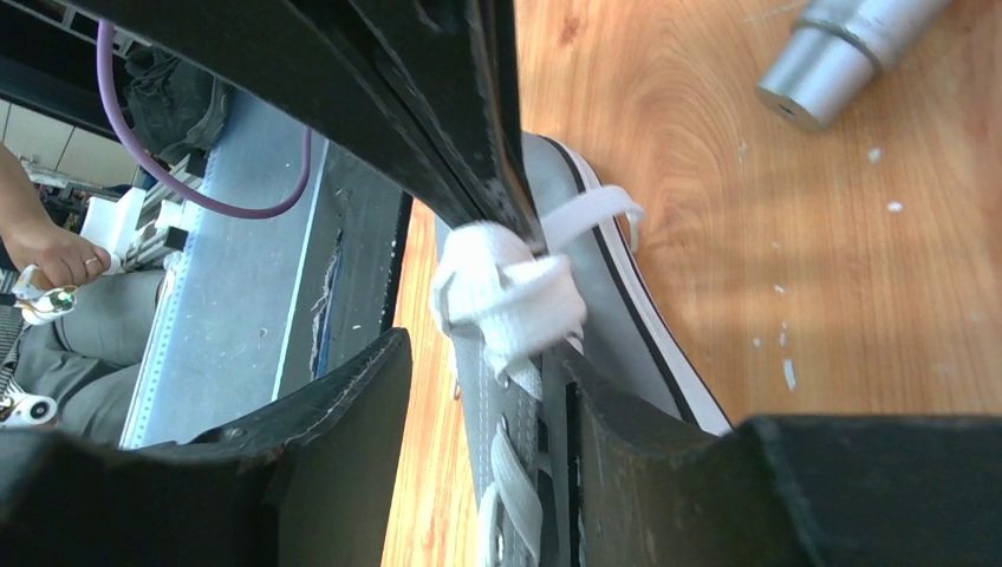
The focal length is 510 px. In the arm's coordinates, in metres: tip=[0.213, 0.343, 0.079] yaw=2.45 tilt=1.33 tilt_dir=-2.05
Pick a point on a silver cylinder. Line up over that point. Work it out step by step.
Silver cylinder: pixel (853, 34)
Going straight down, the gripper lands at: (596, 375)
Gap right in the image ≈ 0.106 m
Gap up in the image ≈ 0.076 m
Image right, in the arm's axes = (cos(yaw), sin(yaw)) = (cos(2.45), sin(2.45)) = (-0.770, 0.638)
Image up, in the arm's axes = (-sin(yaw), cos(yaw)) = (-0.638, -0.770)
Move = gap right × image right + gap up × image up = 0.106 × (-0.770, 0.638) + 0.076 × (-0.638, -0.770) = (-0.130, 0.009) m
Target = tip + move = (0.213, 0.343) + (-0.130, 0.009) = (0.083, 0.352) m
Distance to move = √((-0.130)² + 0.009²) = 0.130 m
Lined up before moving (within 0.02 m)? 0.130 ≥ 0.02, so no
